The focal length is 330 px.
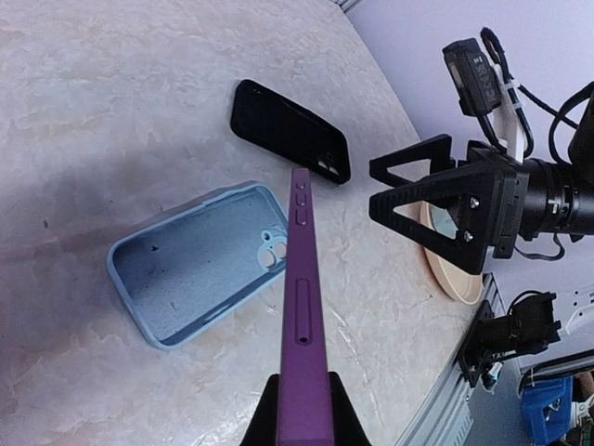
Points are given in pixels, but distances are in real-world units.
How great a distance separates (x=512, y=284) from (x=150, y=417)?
0.741 m

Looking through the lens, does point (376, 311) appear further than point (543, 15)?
No

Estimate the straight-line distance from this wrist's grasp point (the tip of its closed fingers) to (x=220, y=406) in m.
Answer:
0.134

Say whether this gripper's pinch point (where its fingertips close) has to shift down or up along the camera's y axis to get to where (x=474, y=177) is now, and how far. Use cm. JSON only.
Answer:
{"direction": "up", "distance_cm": 7.6}

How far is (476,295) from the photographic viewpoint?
18.85 inches

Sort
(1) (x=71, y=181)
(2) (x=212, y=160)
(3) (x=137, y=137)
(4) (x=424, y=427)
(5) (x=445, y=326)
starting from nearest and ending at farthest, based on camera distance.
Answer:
(1) (x=71, y=181) → (3) (x=137, y=137) → (2) (x=212, y=160) → (4) (x=424, y=427) → (5) (x=445, y=326)

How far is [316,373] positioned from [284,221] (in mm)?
217

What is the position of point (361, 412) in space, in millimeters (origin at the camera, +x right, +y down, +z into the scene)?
(59, 176, 269)

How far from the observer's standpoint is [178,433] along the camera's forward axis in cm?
16.8

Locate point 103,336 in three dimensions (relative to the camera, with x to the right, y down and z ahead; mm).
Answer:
(-115, 67, 163)

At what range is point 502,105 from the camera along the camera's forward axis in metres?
0.183

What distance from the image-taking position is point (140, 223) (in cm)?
20.4

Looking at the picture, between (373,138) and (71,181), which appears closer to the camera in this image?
(71,181)

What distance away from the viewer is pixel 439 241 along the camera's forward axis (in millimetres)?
182

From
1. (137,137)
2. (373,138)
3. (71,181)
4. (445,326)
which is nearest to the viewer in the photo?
(71,181)

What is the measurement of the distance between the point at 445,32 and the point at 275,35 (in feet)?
1.383

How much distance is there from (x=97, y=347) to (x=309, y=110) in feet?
1.106

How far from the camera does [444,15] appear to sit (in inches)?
22.32

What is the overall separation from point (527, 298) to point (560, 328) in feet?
0.253

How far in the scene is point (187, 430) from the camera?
0.564 feet

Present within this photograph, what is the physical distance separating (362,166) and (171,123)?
0.833ft

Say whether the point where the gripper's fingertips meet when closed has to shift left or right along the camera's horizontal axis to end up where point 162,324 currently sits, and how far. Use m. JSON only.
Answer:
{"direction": "left", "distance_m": 0.087}

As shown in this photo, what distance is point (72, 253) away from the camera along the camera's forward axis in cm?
16.7

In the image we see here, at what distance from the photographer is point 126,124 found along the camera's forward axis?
0.220 m

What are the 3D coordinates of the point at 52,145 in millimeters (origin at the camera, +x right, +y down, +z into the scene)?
(-167, -53, 175)

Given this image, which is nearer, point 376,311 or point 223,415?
point 223,415

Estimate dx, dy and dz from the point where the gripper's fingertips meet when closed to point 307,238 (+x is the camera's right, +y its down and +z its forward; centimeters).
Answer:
(0.2, -4.5, 2.3)
